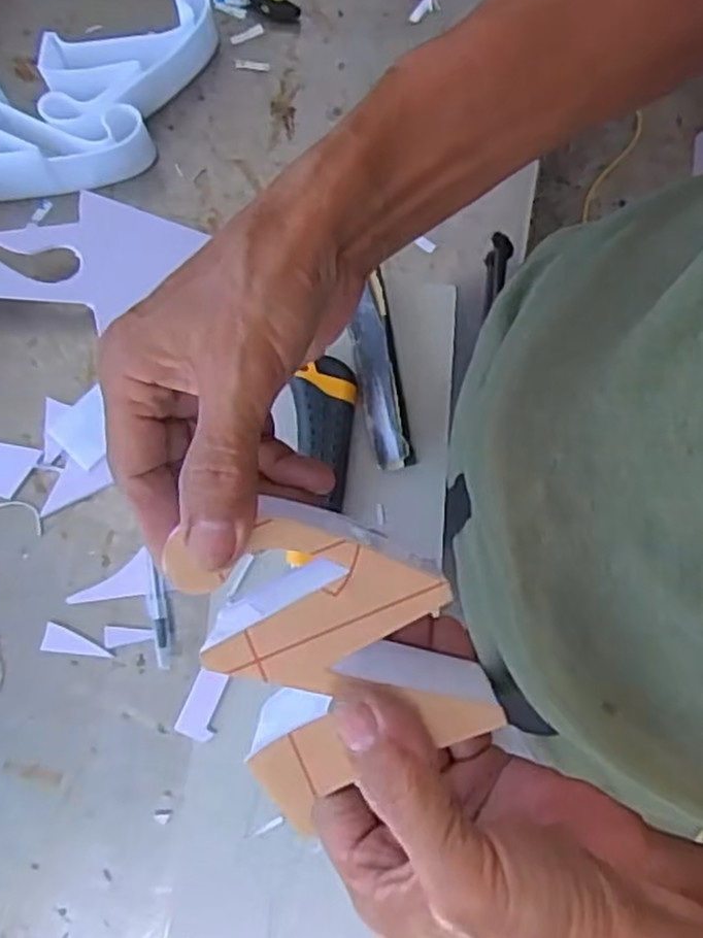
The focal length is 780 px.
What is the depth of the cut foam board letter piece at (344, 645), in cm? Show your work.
Edge pixels: (303, 504), (437, 745)
Physical size ≈ 9.1 cm
Size in pixels = √((437 − 303)² + (745 − 504)²) = 276 px
Depth = focal length × physical size ÷ size in pixels = 780 × 9.1 ÷ 276 = 25.7 cm
